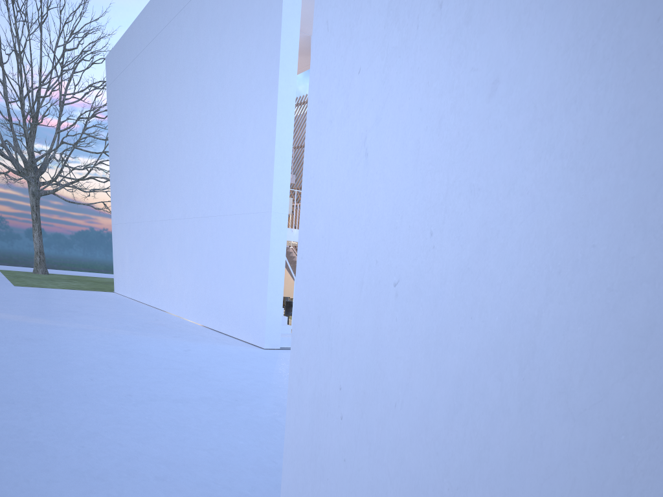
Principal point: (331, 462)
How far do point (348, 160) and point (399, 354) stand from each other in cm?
41

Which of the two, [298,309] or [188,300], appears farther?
[188,300]

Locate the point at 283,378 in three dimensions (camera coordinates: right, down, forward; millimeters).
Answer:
(-400, -695, 4420)

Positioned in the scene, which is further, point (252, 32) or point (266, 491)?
point (252, 32)

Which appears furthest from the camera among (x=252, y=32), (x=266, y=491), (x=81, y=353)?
(x=252, y=32)

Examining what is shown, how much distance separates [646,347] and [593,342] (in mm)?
66

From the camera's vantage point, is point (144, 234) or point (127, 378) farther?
point (144, 234)

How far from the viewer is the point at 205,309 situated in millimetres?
7243

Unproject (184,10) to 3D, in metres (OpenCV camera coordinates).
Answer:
(-1.86, -5.74, 6.76)

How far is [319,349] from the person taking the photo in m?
1.21

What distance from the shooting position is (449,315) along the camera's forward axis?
0.87 m

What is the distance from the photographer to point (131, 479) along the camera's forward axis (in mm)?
2161

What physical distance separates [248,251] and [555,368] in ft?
19.1

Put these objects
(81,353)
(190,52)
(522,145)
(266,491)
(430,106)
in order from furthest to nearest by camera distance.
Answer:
(190,52) > (81,353) > (266,491) > (430,106) > (522,145)

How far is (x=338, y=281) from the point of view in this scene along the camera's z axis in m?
1.12

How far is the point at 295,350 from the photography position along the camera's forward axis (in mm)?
1299

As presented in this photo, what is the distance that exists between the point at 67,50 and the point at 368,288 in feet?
60.1

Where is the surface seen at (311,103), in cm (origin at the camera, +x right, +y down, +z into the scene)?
(-4, -76, 113)

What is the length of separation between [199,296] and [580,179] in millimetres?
7314

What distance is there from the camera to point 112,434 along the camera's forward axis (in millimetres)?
2662

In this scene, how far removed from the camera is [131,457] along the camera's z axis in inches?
93.9

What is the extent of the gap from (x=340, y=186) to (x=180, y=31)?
315 inches

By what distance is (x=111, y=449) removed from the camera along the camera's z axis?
2.46 m
